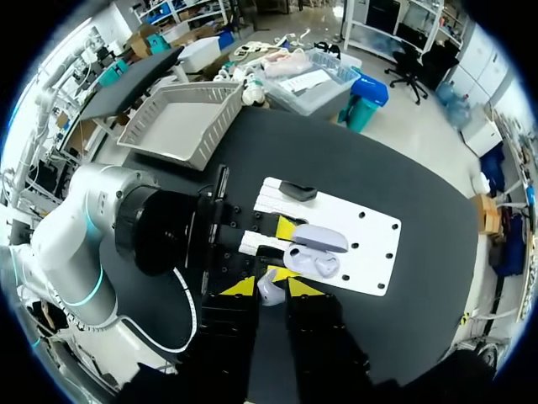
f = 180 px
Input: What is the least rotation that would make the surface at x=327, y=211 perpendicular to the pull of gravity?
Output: Around 0 degrees.
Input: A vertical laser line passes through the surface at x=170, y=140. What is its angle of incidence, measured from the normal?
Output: Around 0 degrees.
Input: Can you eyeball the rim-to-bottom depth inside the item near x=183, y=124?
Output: Around 7.7 centimetres.
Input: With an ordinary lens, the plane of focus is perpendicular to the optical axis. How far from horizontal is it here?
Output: Around 19 degrees.
